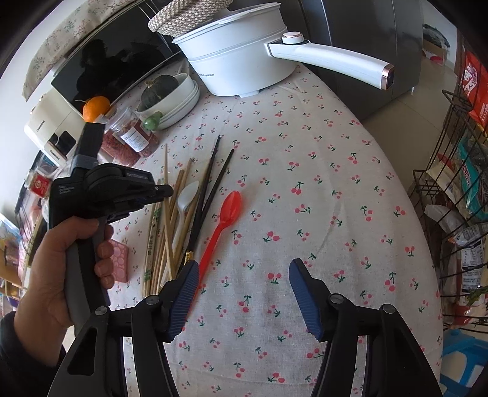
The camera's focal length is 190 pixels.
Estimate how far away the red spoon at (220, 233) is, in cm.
23.0
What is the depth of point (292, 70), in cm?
29.6
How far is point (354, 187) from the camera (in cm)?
18.8
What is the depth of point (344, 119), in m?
0.231
